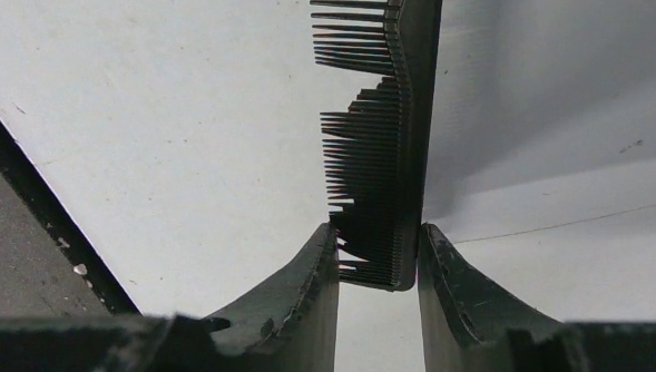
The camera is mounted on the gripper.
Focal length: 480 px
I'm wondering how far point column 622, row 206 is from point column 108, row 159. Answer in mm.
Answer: Close to 173 millimetres.
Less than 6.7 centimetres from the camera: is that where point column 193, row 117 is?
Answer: no
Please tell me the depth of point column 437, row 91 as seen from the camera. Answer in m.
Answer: I'd say 0.136 metres.
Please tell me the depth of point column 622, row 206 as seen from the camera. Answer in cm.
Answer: Depth: 16.3 centimetres.
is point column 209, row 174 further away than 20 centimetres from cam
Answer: no
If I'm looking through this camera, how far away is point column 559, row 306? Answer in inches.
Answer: It's 7.7 inches away.
